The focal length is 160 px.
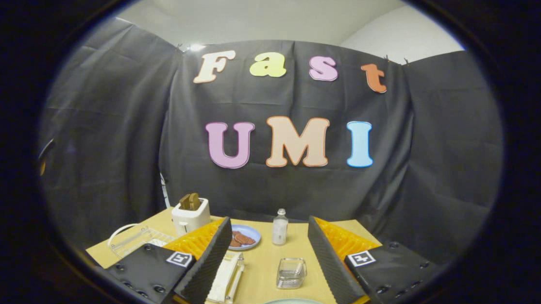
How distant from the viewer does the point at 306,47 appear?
870 mm

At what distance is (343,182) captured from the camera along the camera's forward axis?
0.83 metres

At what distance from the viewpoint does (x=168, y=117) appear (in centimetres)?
94.0

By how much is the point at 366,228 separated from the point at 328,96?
1025 millimetres

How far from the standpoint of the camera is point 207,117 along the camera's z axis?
0.92 meters

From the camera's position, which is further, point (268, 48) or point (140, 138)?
point (268, 48)

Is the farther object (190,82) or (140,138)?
(190,82)

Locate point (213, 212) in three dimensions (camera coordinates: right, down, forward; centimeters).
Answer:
(-37.4, 44.6, 91.7)

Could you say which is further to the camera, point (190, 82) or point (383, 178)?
point (190, 82)

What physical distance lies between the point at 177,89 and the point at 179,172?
68.0 centimetres

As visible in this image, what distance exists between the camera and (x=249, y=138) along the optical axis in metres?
0.89

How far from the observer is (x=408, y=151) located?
2.464ft

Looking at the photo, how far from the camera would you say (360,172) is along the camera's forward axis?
0.82 metres

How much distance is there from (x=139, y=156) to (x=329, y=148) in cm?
119.8

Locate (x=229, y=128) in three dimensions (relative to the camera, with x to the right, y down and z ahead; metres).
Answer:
(-0.241, -0.160, 0.905)

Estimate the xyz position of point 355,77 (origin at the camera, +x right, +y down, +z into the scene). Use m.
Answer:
(0.553, -0.570, 0.835)

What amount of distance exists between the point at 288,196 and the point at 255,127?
489 mm

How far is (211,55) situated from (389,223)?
6.333 feet

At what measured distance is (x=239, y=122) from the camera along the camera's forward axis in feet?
2.96

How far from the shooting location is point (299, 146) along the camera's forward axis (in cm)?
86.6

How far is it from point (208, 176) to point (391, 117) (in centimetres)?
125.8
